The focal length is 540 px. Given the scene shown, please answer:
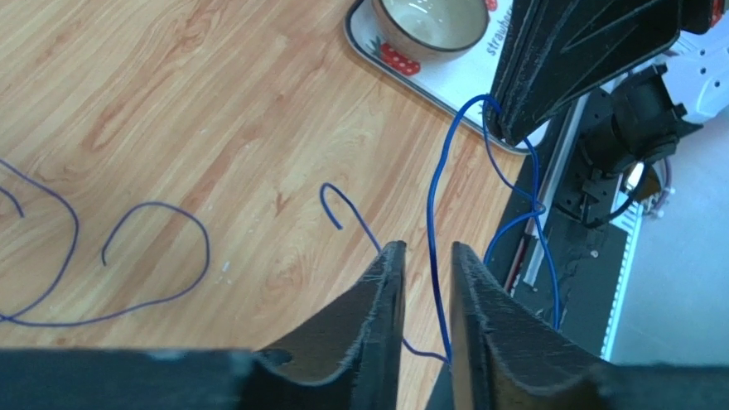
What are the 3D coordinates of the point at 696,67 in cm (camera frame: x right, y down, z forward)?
(31.6, -13.1, 47.3)

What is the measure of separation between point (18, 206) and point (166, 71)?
0.168 meters

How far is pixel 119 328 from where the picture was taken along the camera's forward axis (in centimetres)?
43.6

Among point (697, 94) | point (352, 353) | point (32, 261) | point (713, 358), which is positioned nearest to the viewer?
point (352, 353)

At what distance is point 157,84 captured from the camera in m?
0.514

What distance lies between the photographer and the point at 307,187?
52.0cm

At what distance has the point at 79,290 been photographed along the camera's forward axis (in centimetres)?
43.8

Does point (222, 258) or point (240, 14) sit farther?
point (240, 14)

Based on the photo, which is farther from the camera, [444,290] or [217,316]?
[444,290]

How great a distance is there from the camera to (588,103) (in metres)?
0.646

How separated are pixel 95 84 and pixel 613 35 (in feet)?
1.479

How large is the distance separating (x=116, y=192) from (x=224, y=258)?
10.3 centimetres

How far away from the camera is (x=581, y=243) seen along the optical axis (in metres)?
0.581

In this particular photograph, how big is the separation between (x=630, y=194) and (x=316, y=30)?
0.395 m

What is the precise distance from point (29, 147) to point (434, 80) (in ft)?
1.267

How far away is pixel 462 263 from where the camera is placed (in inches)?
4.89

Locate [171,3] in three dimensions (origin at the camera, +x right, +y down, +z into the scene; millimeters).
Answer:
(-188, -198, 548)

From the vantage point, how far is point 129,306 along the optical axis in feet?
1.455

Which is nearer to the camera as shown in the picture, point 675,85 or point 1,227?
point 1,227

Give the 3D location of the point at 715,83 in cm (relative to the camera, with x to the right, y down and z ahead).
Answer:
(32.8, -11.4, 46.3)

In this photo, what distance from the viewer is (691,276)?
2.001 feet

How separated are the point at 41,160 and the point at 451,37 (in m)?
0.409

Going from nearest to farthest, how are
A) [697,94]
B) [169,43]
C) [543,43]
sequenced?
[543,43], [697,94], [169,43]
